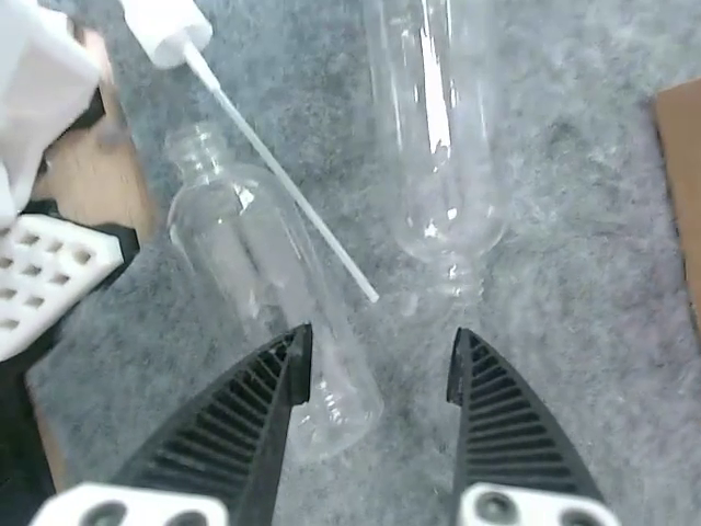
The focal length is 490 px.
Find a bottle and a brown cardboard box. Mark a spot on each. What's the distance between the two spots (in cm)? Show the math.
Bottle: pixel (237, 230), depth ≈ 18.5 cm
Brown cardboard box: pixel (677, 104), depth ≈ 18.7 cm
Difference across the image ≈ 17.3 cm
Depth difference = 18.7 - 18.5 = 0.2 cm
Total distance = √(difference across the image² + depth difference²) = √(17.3² + 0.2²) = 17.3 cm
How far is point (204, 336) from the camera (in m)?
0.19
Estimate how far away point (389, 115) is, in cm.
19.4
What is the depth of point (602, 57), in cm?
20.5
